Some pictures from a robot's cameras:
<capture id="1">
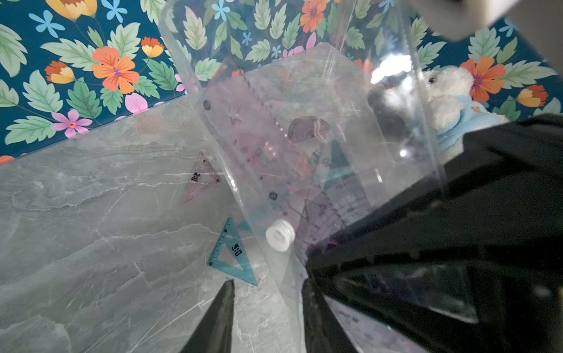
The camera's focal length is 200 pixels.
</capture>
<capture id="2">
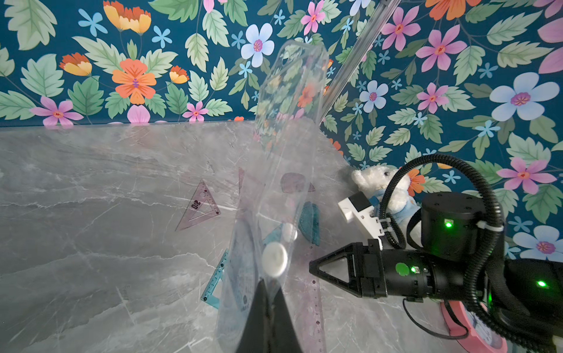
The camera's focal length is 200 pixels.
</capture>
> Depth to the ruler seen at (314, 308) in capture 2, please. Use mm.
332 mm or so.
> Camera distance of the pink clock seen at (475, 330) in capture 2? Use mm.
Roughly 394 mm.
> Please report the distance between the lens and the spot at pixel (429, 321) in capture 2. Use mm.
407 mm.
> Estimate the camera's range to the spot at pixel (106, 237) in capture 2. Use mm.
277 mm.
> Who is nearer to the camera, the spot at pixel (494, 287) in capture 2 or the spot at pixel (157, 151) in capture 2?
Closer: the spot at pixel (494, 287) in capture 2
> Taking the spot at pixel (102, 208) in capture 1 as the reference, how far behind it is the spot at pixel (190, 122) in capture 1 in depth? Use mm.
98 mm farther.
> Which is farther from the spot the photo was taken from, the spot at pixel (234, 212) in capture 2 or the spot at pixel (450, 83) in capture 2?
The more distant is the spot at pixel (450, 83) in capture 2.
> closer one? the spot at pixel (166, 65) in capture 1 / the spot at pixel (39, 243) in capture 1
I'd say the spot at pixel (39, 243) in capture 1.
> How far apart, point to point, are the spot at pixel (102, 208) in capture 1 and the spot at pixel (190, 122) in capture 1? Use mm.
Straight line: 211 mm.
